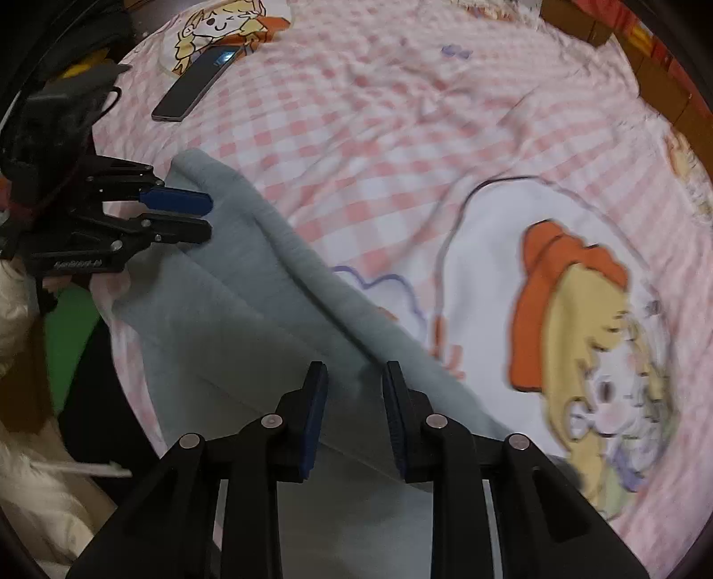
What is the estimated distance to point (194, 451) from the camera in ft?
0.197

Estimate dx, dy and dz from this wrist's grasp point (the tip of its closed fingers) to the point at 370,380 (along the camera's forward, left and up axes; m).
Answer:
(0.003, -0.005, -0.004)

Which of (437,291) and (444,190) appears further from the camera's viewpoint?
(444,190)

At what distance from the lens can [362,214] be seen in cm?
17.7

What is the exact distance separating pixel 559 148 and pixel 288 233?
0.301 metres

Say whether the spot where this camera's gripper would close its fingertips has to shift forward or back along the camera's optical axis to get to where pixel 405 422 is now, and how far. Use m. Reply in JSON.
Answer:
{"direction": "back", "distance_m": 0.048}

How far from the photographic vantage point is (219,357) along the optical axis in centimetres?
14.8

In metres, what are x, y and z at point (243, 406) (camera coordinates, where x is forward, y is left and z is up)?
(0.141, 0.066, -0.063)

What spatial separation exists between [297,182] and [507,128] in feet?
0.747

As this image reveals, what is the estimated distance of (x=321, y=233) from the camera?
17.3 cm

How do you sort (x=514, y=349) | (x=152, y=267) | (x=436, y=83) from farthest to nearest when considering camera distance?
1. (x=436, y=83)
2. (x=152, y=267)
3. (x=514, y=349)

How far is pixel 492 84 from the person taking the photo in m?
0.235

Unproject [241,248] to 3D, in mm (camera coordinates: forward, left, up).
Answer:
(161, 73, 32)

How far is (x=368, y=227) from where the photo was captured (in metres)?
0.173

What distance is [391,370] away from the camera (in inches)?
4.40

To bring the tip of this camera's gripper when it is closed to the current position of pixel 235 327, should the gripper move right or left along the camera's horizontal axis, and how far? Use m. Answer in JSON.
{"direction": "left", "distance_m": 0.073}

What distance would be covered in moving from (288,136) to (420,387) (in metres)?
0.235

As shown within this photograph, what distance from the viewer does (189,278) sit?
0.163 metres

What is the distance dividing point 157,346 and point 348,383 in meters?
0.144

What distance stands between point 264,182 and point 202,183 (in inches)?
2.09

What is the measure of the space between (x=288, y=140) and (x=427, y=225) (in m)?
0.152

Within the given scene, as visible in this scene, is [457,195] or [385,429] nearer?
[385,429]

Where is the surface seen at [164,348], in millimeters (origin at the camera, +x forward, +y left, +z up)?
(158, 137, -36)

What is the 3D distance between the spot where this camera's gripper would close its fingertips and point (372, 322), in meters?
0.026

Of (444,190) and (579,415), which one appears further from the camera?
(444,190)

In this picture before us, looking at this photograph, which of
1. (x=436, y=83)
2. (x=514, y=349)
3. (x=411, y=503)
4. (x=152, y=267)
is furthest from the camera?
(x=436, y=83)

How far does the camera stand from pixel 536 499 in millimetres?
42
